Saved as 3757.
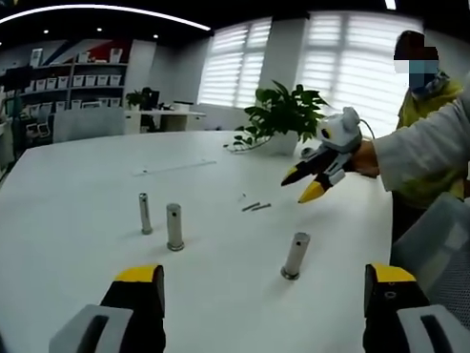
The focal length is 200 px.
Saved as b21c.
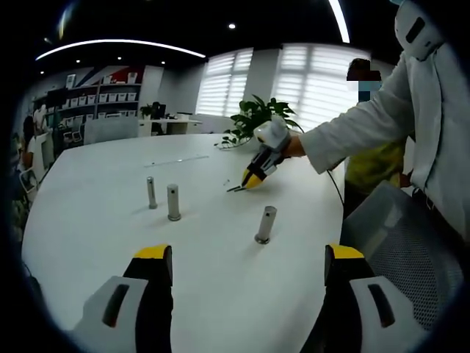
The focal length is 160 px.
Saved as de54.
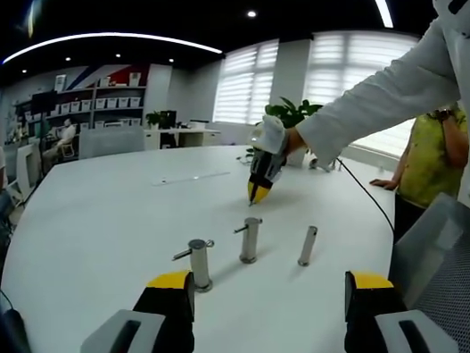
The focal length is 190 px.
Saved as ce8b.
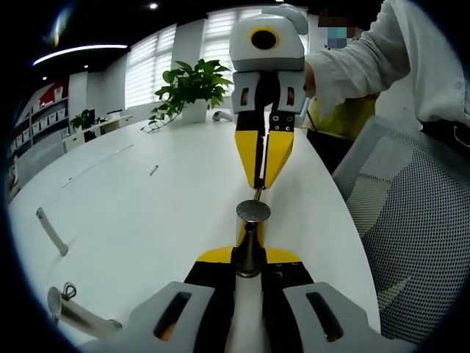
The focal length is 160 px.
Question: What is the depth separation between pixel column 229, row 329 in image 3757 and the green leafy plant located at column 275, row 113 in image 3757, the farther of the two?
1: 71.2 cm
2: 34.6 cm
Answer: 1

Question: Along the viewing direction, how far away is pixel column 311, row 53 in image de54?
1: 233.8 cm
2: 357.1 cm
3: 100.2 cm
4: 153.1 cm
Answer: 1

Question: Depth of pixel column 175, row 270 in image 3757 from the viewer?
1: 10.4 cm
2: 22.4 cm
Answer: 2

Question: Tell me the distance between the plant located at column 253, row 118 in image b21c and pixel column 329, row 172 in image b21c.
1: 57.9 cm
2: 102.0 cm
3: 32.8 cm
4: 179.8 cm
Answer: 1

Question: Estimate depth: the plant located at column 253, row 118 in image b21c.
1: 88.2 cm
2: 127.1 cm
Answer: 1

